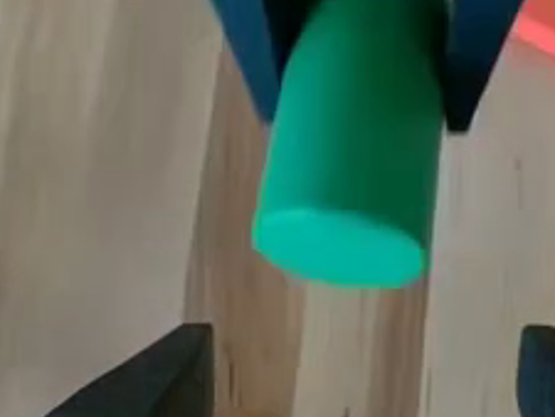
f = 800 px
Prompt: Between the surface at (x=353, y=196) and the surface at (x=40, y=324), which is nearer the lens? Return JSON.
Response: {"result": "surface at (x=353, y=196)"}

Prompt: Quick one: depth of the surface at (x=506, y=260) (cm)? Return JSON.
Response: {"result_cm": 29.6}

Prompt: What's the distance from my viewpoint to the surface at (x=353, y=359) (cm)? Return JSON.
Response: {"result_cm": 28.5}

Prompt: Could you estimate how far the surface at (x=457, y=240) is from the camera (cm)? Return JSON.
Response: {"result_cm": 29.7}

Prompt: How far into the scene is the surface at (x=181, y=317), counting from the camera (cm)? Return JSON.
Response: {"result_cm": 28.7}

